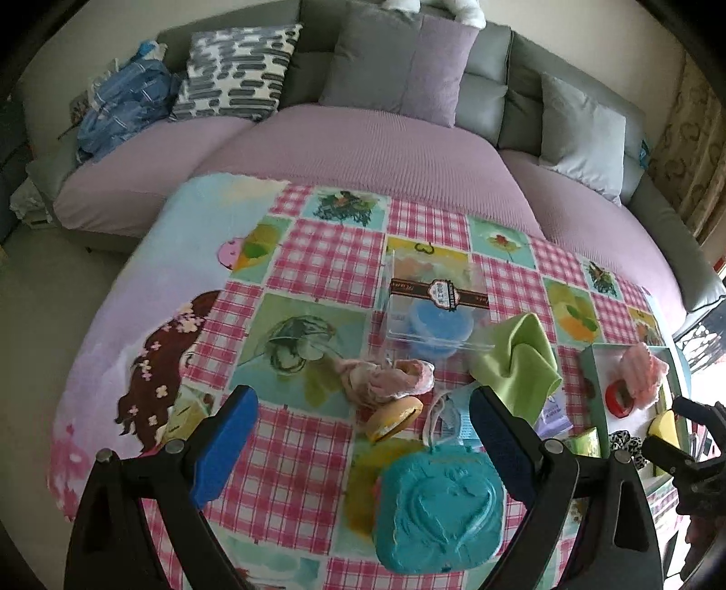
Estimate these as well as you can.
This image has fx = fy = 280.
Input: Taking depth into account, what's the distance between the point at (x=589, y=267) and the point at (x=426, y=409) in m?
Output: 0.445
Input: Taking depth into account, what's the distance between the point at (x=368, y=266) and the point at (x=577, y=338) in m?
Output: 0.312
Input: Taking depth into account, what's the distance between the point at (x=164, y=236) and the point at (x=478, y=261) in m?
Output: 0.450
Input: Between the point at (x=426, y=409) and the point at (x=589, y=267), how much farther out is the latter in m?
Output: 0.155
